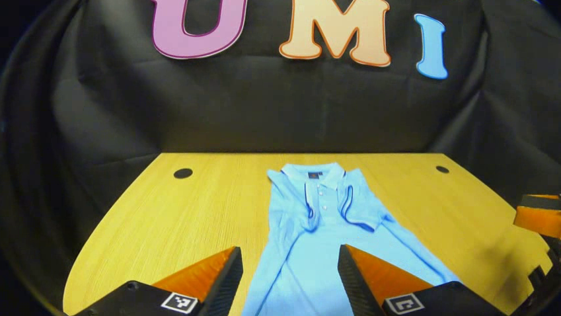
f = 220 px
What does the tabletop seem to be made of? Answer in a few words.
Wood or wood-look laminate
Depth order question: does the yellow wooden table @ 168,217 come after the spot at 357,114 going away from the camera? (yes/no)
No.
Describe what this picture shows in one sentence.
A light blue polo shirt lies on a yellowish wooden table in front of a black cloth backdrop with colorful letters, with black and orange gripper fingers in the foreground.
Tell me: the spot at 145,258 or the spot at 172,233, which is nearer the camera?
spot at 145,258
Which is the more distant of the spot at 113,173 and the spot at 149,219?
spot at 113,173
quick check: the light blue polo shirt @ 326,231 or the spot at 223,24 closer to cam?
light blue polo shirt @ 326,231
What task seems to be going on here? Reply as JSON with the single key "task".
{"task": "folding a shirt"}
